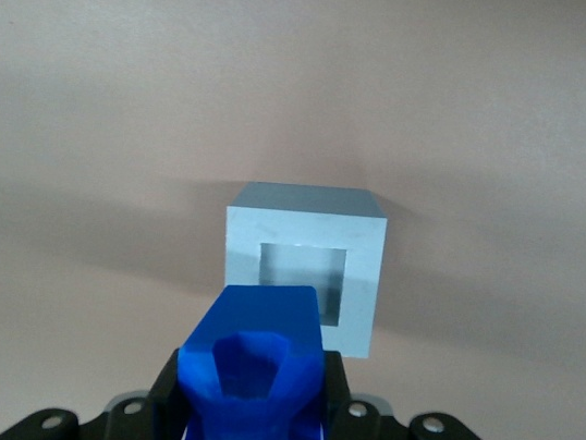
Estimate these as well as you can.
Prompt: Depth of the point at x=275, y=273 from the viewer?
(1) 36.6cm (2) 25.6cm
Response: 2

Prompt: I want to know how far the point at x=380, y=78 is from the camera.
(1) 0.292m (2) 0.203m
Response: 1

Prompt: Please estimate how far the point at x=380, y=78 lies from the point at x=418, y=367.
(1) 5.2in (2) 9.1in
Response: 2

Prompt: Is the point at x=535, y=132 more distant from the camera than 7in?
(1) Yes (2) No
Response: 1

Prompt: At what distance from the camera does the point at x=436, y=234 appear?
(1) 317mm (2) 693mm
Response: 1

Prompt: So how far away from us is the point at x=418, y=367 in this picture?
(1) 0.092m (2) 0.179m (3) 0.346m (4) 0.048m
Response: 3

